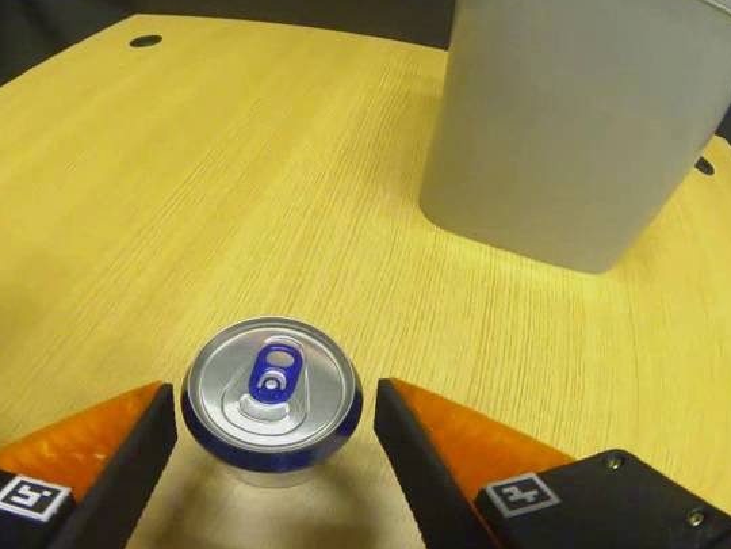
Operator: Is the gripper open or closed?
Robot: It is open.
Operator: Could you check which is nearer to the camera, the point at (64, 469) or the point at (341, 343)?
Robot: the point at (64, 469)
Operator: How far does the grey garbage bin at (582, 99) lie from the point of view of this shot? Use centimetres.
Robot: approx. 21.4 cm
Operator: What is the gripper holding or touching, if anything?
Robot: Nothing, it appears.
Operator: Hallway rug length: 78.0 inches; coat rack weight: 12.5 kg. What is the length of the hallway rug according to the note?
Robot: The note gives the hallway rug's length as 78.0 inches.
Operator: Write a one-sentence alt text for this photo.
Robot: A drink can with a blue pull tab and a grey bin stand on a light wooden table.
